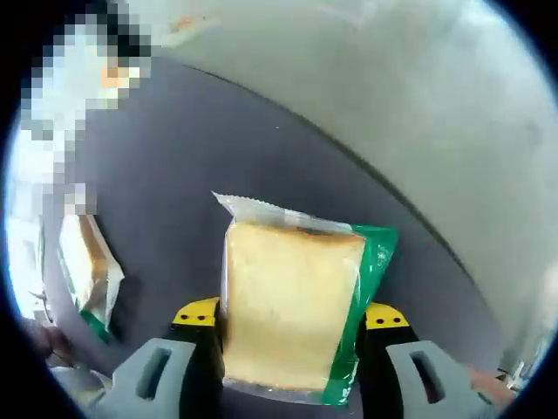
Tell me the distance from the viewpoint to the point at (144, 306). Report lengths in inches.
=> It's roughly 4.4 inches from the lens.
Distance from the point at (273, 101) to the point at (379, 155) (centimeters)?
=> approx 10.8 centimeters
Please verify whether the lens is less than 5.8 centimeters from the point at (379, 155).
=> No.
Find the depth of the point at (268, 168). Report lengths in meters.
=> 0.136 meters or so.
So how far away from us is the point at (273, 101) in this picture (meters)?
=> Roughly 0.151 meters.
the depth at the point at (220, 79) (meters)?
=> Roughly 0.159 meters from the viewpoint.
